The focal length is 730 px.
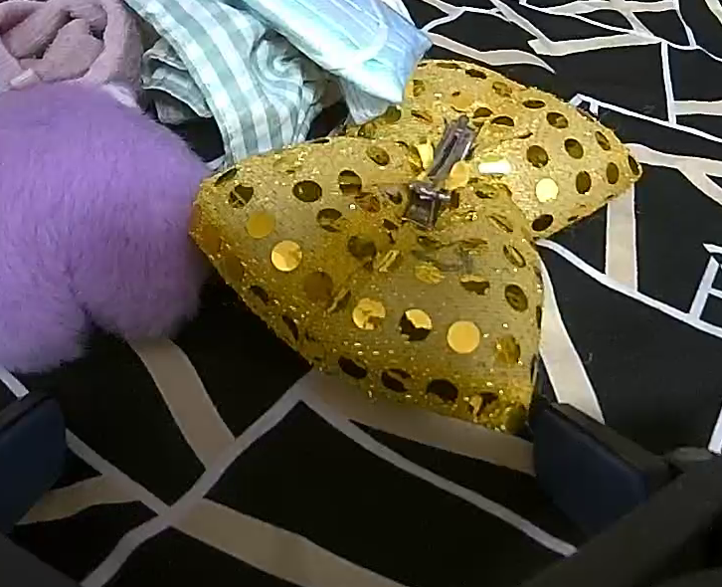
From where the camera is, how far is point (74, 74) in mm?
175

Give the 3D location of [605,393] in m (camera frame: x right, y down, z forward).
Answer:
(0.058, 0.024, 0.169)

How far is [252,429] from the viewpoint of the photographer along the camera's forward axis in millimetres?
154

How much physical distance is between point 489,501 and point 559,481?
2.8 centimetres

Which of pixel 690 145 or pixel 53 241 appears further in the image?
pixel 690 145

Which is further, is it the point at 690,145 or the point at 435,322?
the point at 690,145

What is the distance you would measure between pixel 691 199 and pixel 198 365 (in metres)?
0.16

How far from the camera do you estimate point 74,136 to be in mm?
159

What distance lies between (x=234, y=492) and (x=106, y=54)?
4.55 inches

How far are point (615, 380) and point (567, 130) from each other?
0.210ft

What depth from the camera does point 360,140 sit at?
0.550 feet

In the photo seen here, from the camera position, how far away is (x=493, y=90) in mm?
192

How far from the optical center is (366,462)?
15.2 centimetres

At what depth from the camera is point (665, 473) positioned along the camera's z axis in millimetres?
93

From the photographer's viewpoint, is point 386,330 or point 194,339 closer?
point 386,330

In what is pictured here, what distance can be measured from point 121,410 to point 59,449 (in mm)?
24

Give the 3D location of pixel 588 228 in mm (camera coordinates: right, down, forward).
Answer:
(67, -18, 210)

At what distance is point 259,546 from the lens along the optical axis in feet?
0.45

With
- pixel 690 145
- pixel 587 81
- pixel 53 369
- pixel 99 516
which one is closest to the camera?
pixel 99 516

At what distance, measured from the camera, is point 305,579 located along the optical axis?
0.435 ft

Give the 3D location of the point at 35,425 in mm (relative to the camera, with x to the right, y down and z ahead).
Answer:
(-54, 23, 116)

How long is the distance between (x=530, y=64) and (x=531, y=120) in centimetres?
10.7

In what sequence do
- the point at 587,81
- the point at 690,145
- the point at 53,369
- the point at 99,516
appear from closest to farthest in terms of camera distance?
1. the point at 99,516
2. the point at 53,369
3. the point at 690,145
4. the point at 587,81
